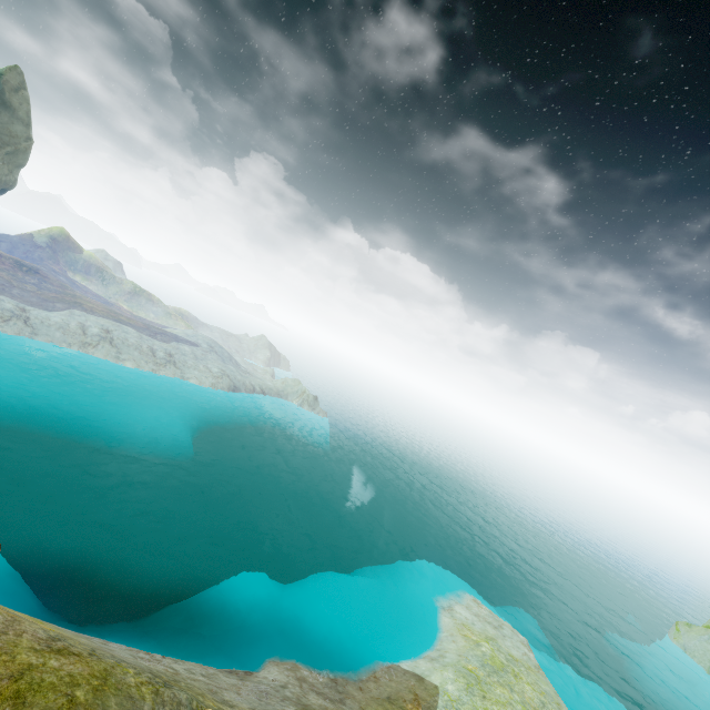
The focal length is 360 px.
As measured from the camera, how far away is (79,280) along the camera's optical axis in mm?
61438

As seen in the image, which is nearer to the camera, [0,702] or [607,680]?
[0,702]

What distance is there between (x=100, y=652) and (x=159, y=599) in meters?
24.7

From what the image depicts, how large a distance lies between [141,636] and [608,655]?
46.6 m

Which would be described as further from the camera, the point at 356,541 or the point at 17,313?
the point at 356,541

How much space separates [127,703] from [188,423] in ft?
123

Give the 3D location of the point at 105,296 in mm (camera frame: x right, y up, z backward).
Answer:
(-44440, 10392, -63344)

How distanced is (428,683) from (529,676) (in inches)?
303

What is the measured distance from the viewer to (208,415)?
4638 cm

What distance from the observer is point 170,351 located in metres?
48.8

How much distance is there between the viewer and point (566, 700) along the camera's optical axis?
20969mm

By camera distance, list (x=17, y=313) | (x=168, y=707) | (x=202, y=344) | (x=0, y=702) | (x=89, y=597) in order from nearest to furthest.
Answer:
(x=0, y=702) → (x=168, y=707) → (x=89, y=597) → (x=17, y=313) → (x=202, y=344)

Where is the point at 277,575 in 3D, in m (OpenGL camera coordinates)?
(-7.32, -20.92, -33.72)

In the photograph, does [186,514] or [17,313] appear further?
[17,313]

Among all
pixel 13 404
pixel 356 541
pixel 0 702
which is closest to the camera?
pixel 0 702

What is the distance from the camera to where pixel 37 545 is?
86.5 feet

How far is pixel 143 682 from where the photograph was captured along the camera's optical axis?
6359 millimetres

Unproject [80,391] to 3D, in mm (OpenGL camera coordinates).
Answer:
(-26128, -3431, -33781)

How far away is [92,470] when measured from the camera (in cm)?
3088

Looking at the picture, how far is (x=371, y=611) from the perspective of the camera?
21109mm

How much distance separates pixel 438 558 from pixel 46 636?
5668 centimetres

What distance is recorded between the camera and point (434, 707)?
1445 centimetres

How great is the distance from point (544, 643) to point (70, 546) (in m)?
39.4
